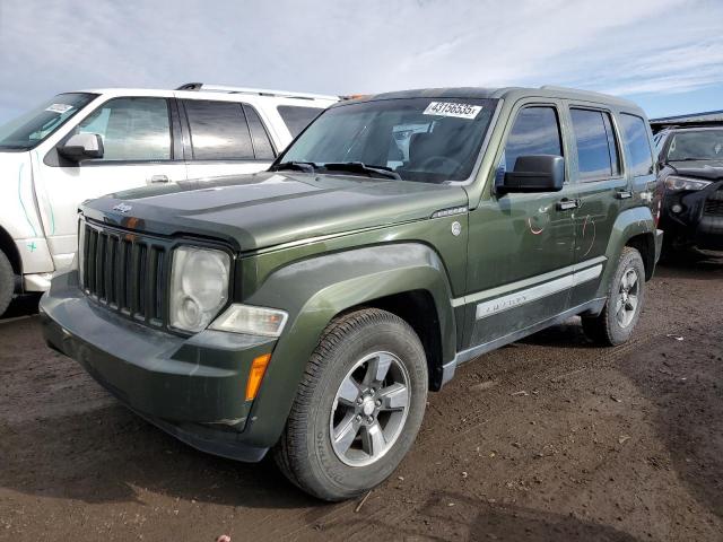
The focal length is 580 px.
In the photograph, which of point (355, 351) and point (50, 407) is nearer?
point (355, 351)

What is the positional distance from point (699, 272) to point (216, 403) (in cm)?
780

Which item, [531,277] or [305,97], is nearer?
[531,277]

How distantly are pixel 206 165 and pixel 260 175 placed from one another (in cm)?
242

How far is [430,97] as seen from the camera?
3584 millimetres

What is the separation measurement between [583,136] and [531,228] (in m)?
1.12

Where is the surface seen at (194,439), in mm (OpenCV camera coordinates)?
(-666, 675, 2305)

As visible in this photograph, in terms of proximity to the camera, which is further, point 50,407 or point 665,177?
point 665,177

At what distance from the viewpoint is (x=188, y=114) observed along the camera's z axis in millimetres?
5816

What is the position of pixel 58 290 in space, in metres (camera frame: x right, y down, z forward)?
(-1.61, 0.11, 3.06)

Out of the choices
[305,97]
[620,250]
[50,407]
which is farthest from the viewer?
[305,97]

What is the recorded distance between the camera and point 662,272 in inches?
314

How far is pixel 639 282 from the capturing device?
4867mm

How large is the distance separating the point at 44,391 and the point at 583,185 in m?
3.76

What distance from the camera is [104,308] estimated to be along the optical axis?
2693 millimetres

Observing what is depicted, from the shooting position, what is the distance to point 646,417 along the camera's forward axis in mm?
3488

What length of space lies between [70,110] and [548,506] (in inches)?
199

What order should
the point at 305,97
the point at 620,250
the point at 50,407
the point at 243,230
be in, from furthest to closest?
the point at 305,97 → the point at 620,250 → the point at 50,407 → the point at 243,230

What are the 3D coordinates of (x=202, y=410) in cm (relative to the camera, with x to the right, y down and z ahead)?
(-59, 52, 214)

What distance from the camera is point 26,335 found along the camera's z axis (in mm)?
4684

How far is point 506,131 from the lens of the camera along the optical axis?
3.30 meters

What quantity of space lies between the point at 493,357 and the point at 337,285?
96.4 inches

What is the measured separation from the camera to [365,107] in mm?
3922
